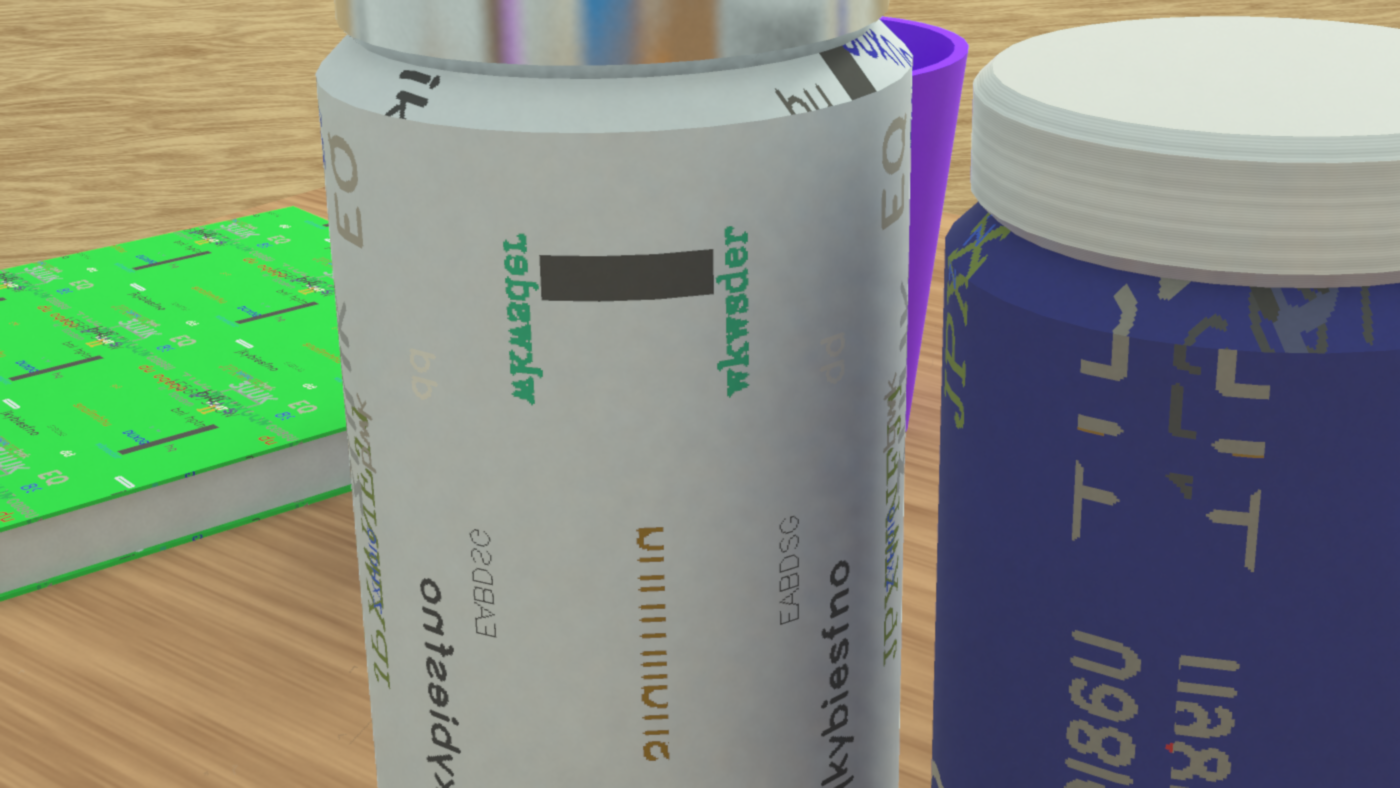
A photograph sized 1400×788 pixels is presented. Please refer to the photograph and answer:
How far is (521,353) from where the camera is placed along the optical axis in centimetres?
24.6

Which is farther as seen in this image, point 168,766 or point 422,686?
point 168,766

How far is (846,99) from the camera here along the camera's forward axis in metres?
0.246

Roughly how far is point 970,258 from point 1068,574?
3.5 centimetres

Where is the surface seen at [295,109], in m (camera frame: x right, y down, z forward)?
(-0.624, -0.439, 3.217)

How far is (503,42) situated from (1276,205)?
8.9 cm

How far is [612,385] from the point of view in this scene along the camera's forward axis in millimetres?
246

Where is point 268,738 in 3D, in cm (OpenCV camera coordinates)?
(-7.5, 6.0, 36.1)

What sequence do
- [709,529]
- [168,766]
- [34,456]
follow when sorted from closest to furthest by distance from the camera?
[709,529] < [168,766] < [34,456]

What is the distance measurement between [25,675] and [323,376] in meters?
0.119

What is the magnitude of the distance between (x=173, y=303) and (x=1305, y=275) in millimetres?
385

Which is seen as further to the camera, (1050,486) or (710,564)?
(710,564)

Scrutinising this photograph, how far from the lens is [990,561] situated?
227 mm

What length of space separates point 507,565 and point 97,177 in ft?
10.176

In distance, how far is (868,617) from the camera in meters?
0.277

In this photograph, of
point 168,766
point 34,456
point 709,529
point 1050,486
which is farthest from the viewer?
point 34,456

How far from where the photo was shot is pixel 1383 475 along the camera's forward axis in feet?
0.671

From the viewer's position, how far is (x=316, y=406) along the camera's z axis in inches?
18.27

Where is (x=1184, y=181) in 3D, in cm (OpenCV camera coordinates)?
(4.6, -2.0, 19.9)

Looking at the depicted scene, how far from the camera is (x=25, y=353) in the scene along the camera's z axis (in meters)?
0.500

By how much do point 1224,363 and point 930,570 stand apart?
219mm

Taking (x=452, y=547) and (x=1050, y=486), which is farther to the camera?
(x=452, y=547)

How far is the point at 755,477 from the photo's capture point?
0.255m
